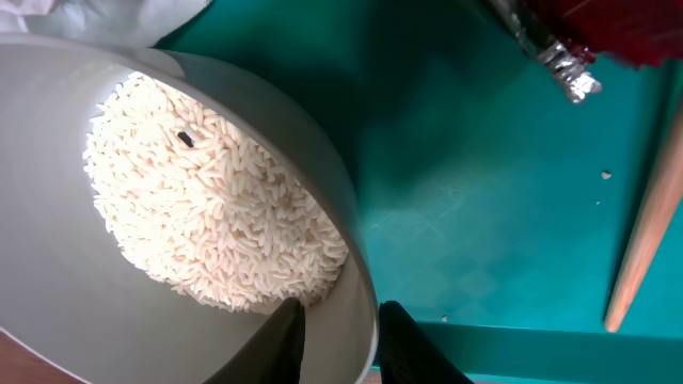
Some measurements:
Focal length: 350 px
the teal tray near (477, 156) lateral position vs fingertips (mm; use signs: + is right) = +40
the teal tray along-axis distance ahead of gripper (mm) = 25
tool-frame up/down offset to the teal tray (mm; positive means down) = -37
